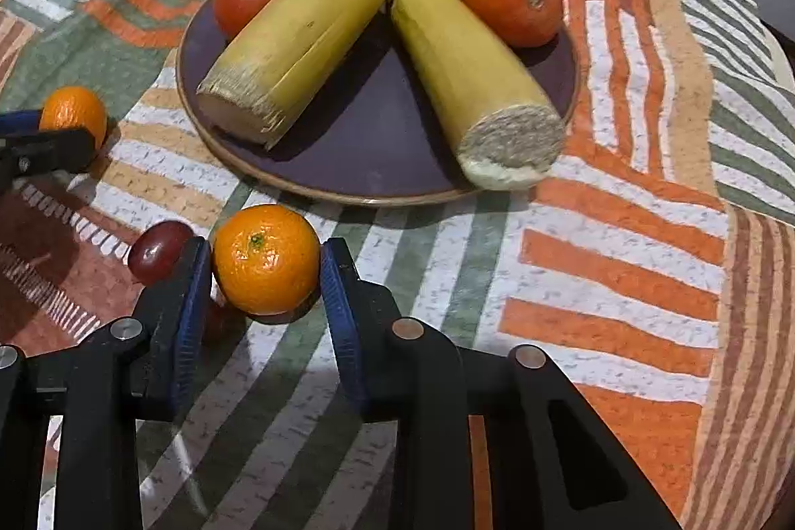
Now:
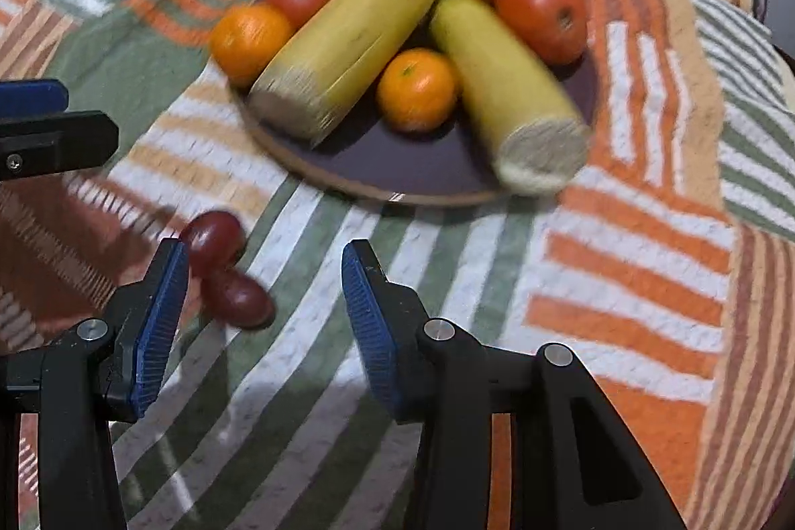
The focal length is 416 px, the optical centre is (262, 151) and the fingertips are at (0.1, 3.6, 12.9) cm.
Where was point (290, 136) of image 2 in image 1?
[241, 140]
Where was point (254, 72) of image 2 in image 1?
[202, 72]
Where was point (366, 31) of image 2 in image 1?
[315, 22]
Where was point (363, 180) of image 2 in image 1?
[321, 183]
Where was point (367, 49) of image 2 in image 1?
[316, 42]
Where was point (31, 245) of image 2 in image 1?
out of view
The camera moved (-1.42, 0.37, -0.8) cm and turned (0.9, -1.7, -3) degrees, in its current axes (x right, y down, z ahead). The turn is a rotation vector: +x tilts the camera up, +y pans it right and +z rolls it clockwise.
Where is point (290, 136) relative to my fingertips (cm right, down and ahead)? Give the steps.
In image 1: (241, 140)
Lens distortion: small
Without the rotation = (241, 140) rotated by (-0.9, 1.7, 3) degrees = (254, 146)
Parallax in x = 254 - 290 = -36 px
Pixels from centre = 254 - 262 = -8 px
Depth = (focal length · move right - pixels from centre · move ahead) / parallax = (416 · (-1.42) - (-8) · (-0.8)) / (-36) = (-590.72 - 6.4) / (-36) = -597.12 / (-36) = 16.6 cm
Right of the camera = (x - centre x) · depth / focal length = (290 - 262) · 16.6 / 416 = 1.1 cm
Down from the camera = (y - centre y) · depth / focal length = (136 - 151) · 16.6 / 416 = -0.6 cm
Offset = (right, down, depth) - fingertips = (1.1, -0.6, 16.6) - (0.1, 3.6, 12.9) = (1.0, -4.2, 3.7) cm
Is that point where the fingertips would close? no
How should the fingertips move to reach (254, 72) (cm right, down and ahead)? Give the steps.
In image 1: (202, 72)
Lens distortion: small
Without the rotation = (202, 72) rotated by (-0.9, 1.7, 3) degrees = (219, 76)
Parallax in x = 219 - 254 = -35 px
Pixels from centre = 219 - 262 = -43 px
Depth = (focal length · move right - pixels from centre · move ahead) / parallax = (416 · (-1.42) - (-43) · (-0.8)) / (-35) = (-590.72 - 34.4) / (-35) = -625.12 / (-35) = 17.9 cm
Right of the camera = (x - centre x) · depth / focal length = (254 - 262) · 17.9 / 416 = -0.3 cm
Down from the camera = (y - centre y) · depth / focal length = (72 - 151) · 17.9 / 416 = -3.4 cm
Offset = (right, down, depth) - fingertips = (-0.3, -3.4, 17.9) - (0.1, 3.6, 12.9) = (-0.4, -7.0, 5.0) cm
Is that point where the fingertips would close? no
